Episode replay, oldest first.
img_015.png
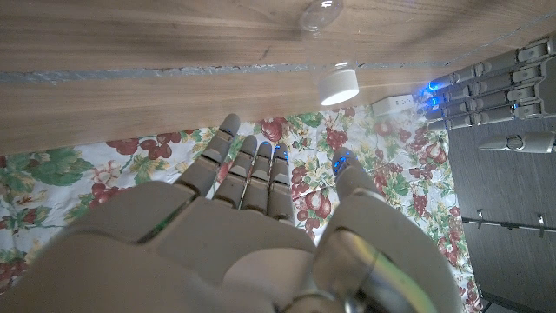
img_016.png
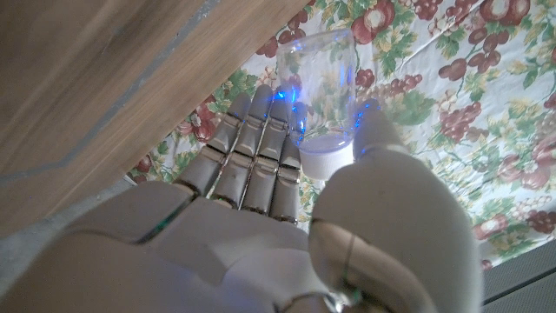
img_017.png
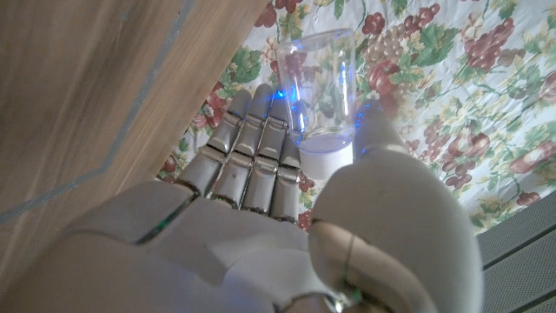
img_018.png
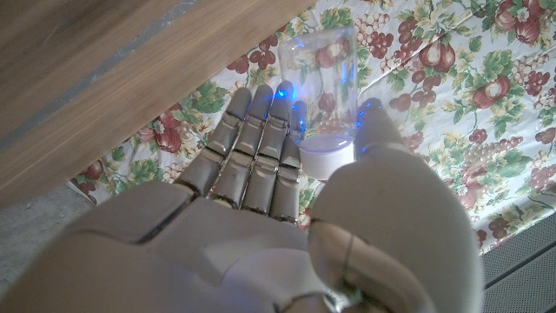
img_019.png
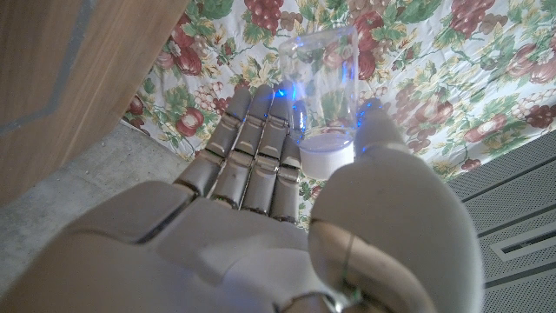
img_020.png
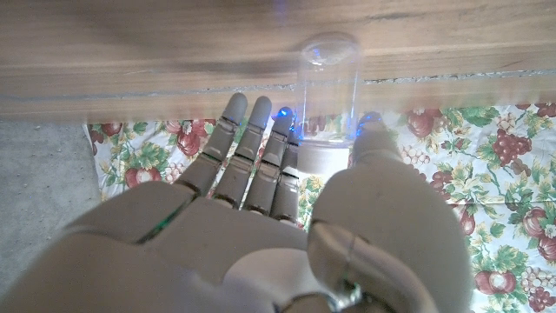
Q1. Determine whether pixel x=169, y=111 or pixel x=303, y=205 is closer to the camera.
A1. pixel x=169, y=111

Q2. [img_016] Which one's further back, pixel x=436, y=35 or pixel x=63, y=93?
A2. pixel x=436, y=35

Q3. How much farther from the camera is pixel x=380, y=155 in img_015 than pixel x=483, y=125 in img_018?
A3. 7.4 inches

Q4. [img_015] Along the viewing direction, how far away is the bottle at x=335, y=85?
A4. 6.8 inches

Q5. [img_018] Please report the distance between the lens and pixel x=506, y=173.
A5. 21.4 inches

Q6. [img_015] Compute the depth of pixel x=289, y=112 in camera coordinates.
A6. 20.8 inches

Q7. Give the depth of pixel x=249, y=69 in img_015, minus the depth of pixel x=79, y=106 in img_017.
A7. 3.2 inches

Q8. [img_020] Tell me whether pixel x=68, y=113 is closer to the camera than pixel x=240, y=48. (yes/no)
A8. no

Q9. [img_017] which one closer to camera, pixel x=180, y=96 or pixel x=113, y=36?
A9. pixel x=113, y=36

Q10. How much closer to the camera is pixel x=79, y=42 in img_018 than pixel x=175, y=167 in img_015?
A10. 10.5 inches

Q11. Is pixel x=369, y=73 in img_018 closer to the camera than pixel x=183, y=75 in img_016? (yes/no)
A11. no

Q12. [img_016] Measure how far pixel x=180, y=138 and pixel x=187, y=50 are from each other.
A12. 12.6 inches

